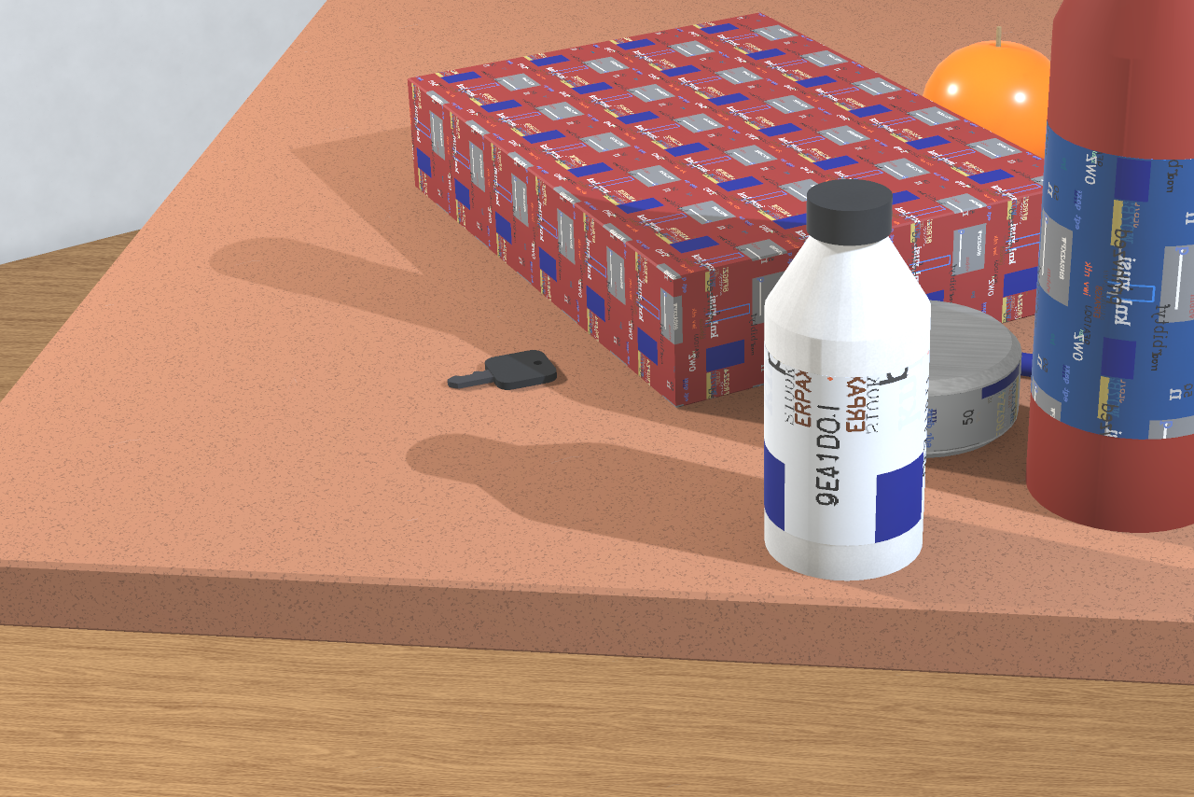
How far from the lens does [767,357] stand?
2.689 feet

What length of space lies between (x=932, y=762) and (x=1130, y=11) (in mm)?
1613

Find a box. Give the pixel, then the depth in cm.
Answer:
(712,186), 102.2 cm

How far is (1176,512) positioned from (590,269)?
28.7 centimetres

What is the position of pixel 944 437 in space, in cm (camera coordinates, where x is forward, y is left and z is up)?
(90.7, -13.9, -1.5)

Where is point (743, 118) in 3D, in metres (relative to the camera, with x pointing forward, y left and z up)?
(1.099, -0.071, 0.136)

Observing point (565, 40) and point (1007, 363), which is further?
point (565, 40)

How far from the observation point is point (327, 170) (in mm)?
1223

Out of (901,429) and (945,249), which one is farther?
(945,249)

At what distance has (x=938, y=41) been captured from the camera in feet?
4.533

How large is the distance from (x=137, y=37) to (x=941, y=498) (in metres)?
2.818

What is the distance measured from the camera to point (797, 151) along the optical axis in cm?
105.7

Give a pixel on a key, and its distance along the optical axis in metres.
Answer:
(510,371), 0.989 metres

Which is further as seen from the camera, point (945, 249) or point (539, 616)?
point (945, 249)

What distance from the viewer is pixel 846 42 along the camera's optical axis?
138.6 centimetres

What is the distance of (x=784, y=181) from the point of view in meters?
1.024

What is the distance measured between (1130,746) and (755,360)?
1.474 metres

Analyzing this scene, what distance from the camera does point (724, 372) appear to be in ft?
3.165

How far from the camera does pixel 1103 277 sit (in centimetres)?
81.7
